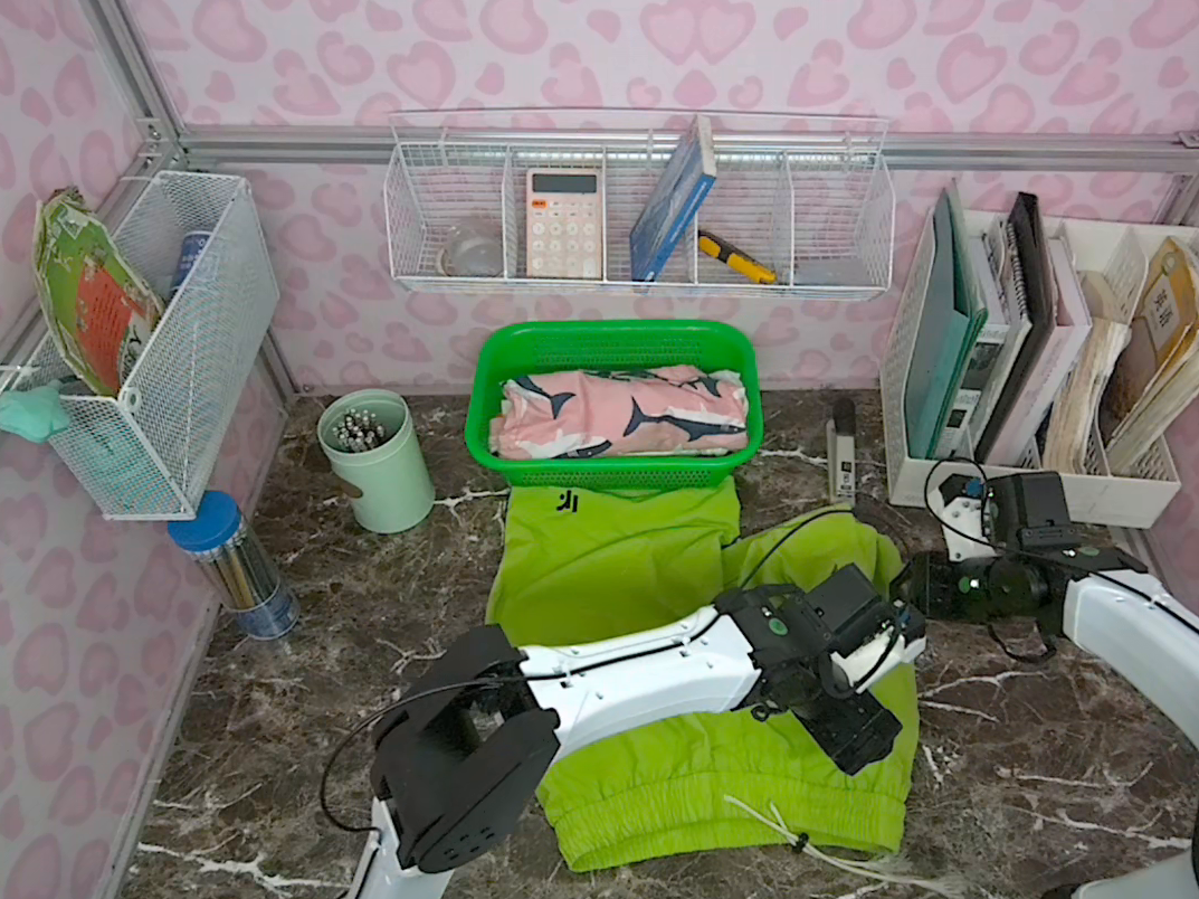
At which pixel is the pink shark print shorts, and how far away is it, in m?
(665, 410), 1.006 m
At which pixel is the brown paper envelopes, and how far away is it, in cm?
(1192, 331), 92.3 cm
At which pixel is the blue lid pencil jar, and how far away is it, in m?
(234, 569), 0.879 m
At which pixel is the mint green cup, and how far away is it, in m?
(372, 441), 0.951 m
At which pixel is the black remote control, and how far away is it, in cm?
(843, 486), 107.9 cm
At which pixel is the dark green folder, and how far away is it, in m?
(952, 330), 0.879 m
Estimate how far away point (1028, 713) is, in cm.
91.4
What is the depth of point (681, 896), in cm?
80.4
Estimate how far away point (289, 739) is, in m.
0.91
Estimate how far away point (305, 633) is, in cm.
98.8
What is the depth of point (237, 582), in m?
0.90
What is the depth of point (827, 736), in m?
0.74
